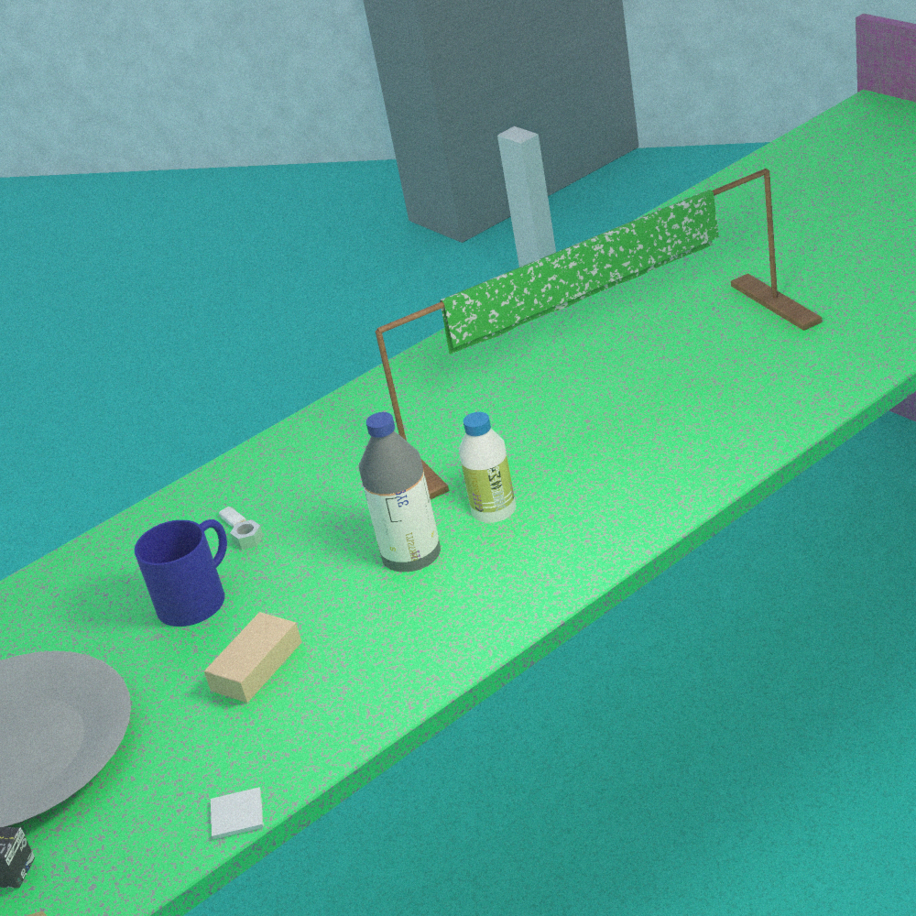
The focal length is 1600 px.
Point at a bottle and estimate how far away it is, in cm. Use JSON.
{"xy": [485, 470], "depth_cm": 182.4}
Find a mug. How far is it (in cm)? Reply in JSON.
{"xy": [185, 578], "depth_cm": 177.1}
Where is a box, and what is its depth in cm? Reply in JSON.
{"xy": [253, 657], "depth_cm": 169.6}
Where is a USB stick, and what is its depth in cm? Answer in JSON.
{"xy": [231, 517], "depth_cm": 195.0}
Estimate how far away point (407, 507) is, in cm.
176.8
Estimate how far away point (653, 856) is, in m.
2.231
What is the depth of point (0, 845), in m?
1.513
